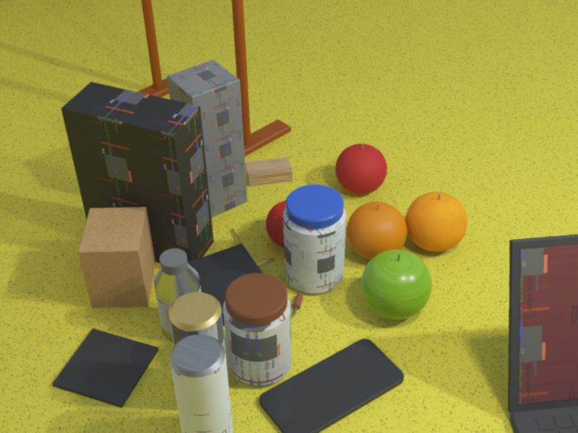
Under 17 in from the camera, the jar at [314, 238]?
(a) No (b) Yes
a
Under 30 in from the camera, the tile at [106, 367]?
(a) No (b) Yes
a
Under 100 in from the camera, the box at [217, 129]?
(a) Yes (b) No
a
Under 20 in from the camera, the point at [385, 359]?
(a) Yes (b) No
b
